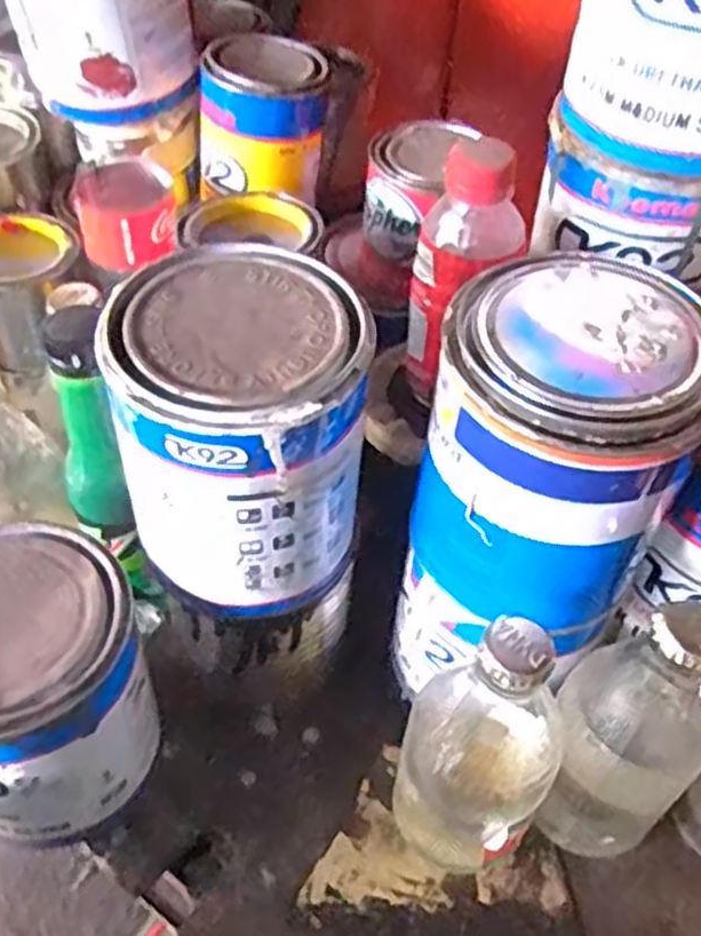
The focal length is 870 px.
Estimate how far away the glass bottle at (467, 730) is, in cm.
38.0
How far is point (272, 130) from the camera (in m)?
0.472
